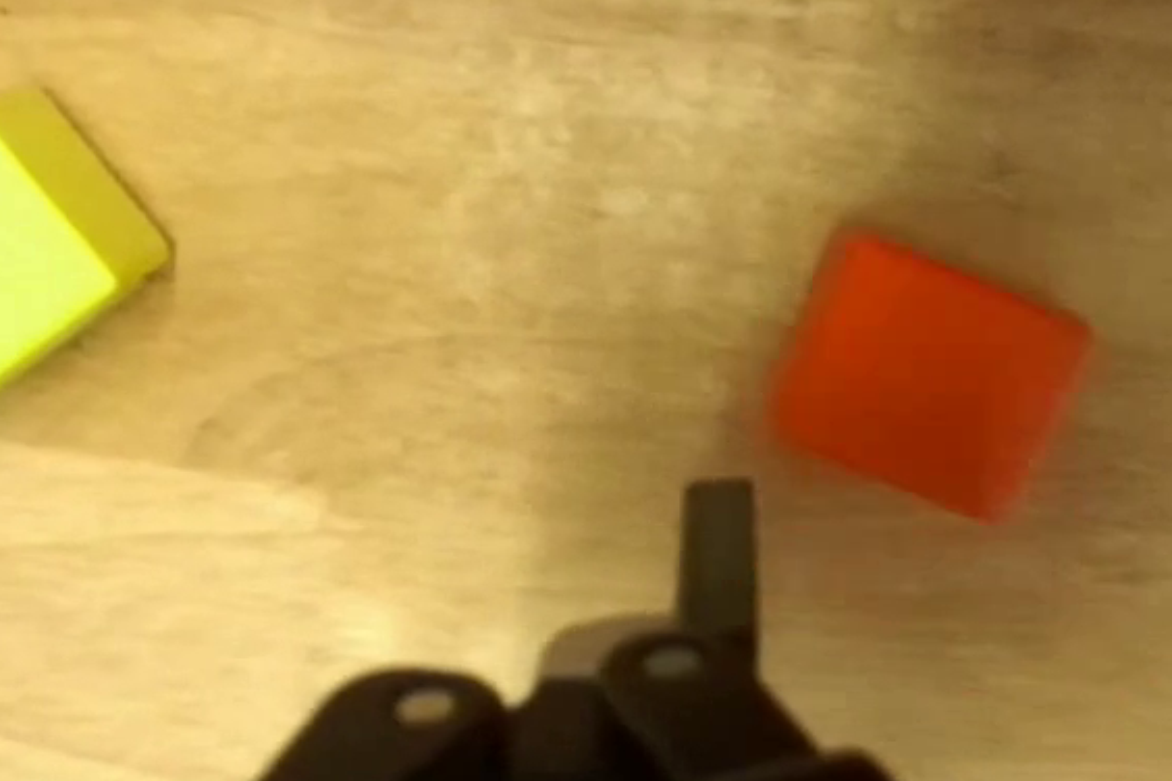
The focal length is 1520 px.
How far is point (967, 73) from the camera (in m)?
0.192
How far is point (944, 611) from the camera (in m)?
0.219
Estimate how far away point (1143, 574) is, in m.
0.216
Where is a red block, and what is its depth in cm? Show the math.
Pixel: (925, 376)
Edges: (801, 327), (1052, 429)
Size in pixels = sqrt((1052 - 801)^2 + (429 - 327)^2) = 271 px
Physical size ≈ 3.5 cm
Depth = focal length * physical size / size in pixels = 1520 * 3.5 / 271 = 19.6 cm
